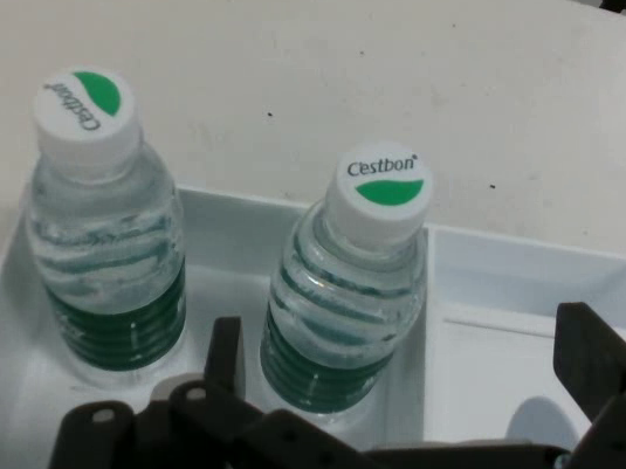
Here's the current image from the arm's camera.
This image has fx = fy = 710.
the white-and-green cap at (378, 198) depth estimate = 0.21 metres.
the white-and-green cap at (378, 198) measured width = 0.03 metres.
